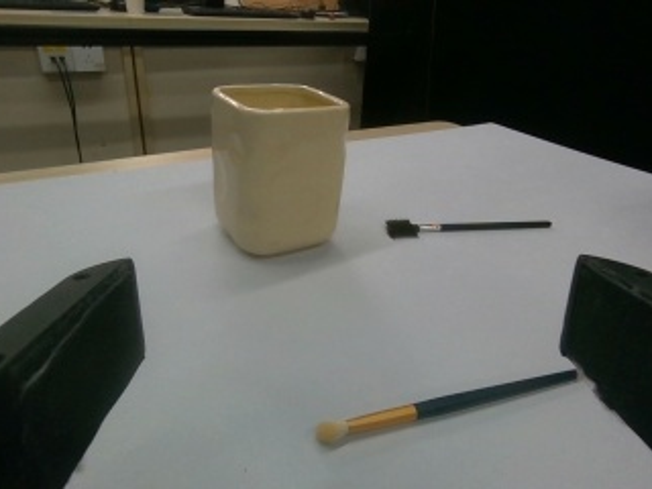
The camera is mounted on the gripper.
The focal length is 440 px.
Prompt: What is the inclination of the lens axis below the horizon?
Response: 30 degrees

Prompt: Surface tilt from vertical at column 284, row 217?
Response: 2 degrees

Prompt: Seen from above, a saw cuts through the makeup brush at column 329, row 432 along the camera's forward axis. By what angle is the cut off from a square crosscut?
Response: 19 degrees

